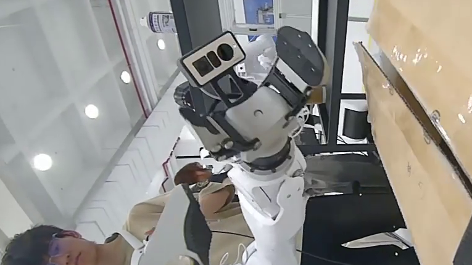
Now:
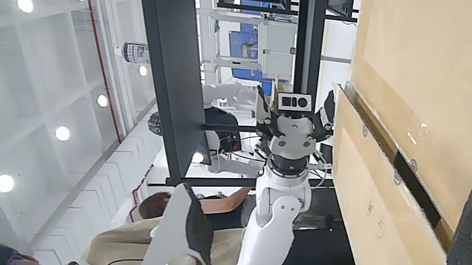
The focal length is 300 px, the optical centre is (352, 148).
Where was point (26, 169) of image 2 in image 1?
[61, 147]
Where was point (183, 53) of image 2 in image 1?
[206, 21]
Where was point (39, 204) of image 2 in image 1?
[77, 179]
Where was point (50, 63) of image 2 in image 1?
[72, 41]
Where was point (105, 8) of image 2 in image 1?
out of view
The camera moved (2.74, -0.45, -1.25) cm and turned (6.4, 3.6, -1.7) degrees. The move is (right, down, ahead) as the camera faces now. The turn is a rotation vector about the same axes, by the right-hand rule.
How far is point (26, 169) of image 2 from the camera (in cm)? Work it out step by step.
Match in image 1: (61, 147)
Lens distortion: too large to triangulate
Depth by eye ~ 312.3 cm
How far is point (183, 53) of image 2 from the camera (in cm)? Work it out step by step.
Match in image 1: (206, 21)
Lens distortion: small
Corrected for the turn = (206, 21) rotated by (-6.4, -3.6, 1.7) degrees = (192, 51)
Shift in x = 192 - 183 = 9 px, too small to triangulate
Depth by eye ~ 68.9 cm
